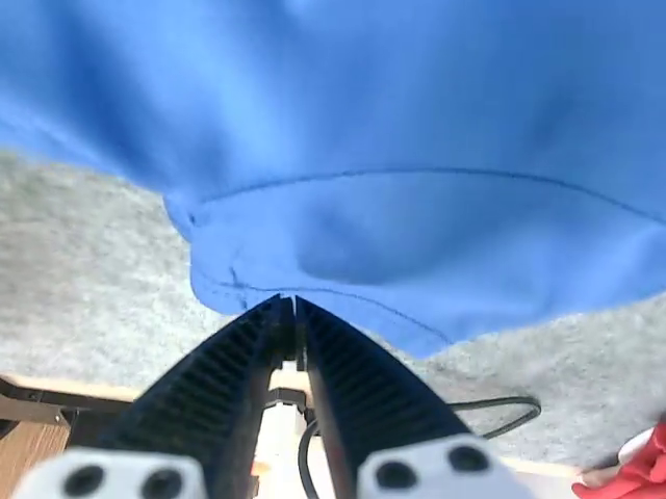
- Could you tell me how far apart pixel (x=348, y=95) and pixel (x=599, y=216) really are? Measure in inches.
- 3.2 inches
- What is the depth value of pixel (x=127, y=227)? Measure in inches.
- 5.6 inches
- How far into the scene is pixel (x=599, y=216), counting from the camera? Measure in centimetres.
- 13.2 centimetres
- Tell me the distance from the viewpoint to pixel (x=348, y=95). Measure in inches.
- 4.1 inches
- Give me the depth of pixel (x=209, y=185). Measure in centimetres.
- 12.8 centimetres
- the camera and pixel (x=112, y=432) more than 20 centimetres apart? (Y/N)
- N
